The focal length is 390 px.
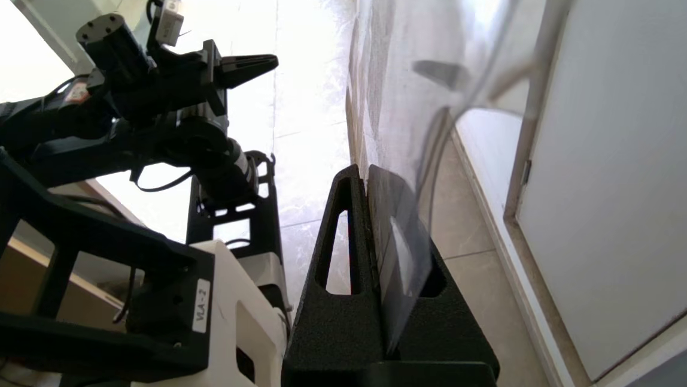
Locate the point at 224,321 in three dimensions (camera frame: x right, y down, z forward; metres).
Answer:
(-0.096, 0.103, 0.314)

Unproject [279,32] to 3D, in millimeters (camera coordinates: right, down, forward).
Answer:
(-432, -1090, 2628)

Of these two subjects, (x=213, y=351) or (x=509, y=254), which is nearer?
(x=213, y=351)

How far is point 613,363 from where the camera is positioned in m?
0.85

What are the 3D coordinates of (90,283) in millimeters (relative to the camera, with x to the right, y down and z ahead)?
(-875, 312, 1333)

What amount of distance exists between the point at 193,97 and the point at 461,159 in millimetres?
1419

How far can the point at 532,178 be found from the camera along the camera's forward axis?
3.540ft

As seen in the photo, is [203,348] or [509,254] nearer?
[203,348]

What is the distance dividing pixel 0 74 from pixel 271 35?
1.91m

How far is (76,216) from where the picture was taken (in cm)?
25.0

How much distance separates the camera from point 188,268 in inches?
11.95

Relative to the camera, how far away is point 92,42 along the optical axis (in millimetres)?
423

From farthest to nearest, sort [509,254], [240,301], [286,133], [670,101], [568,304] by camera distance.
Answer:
[286,133], [509,254], [568,304], [670,101], [240,301]

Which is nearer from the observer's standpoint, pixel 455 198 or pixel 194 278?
pixel 194 278

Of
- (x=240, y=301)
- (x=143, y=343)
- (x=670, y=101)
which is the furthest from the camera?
(x=670, y=101)

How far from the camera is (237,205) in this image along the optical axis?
25.24 inches

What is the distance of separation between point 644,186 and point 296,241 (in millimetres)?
1241

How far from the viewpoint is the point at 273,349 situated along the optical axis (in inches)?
18.16

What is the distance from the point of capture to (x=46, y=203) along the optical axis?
0.23 m

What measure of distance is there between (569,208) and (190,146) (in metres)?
0.82

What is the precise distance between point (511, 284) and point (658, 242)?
0.76m

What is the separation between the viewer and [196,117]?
527 millimetres

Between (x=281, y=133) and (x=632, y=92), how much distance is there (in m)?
1.65
